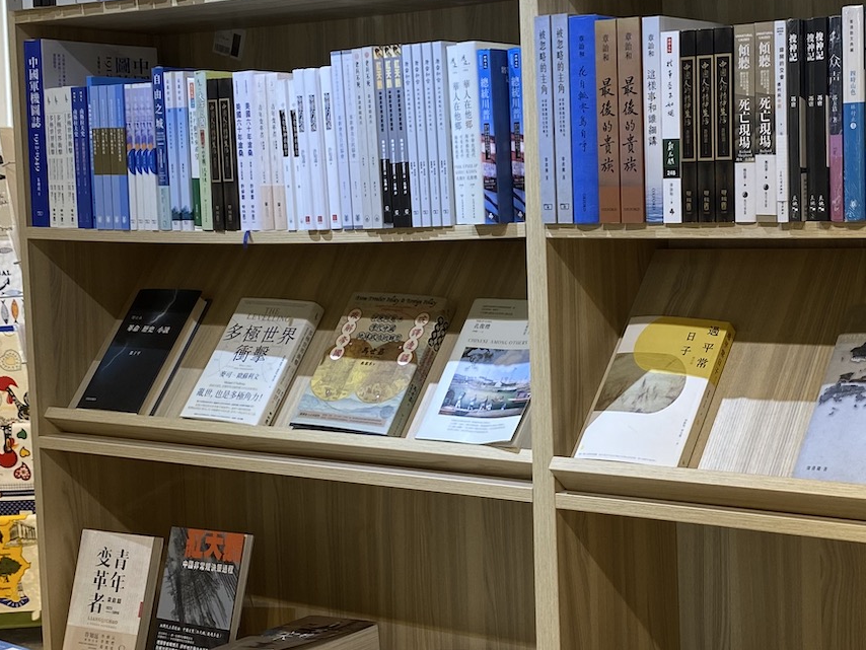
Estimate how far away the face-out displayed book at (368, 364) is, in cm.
238.9
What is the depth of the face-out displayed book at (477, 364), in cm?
226.2
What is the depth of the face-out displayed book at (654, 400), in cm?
205.9
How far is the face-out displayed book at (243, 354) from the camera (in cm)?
252.9
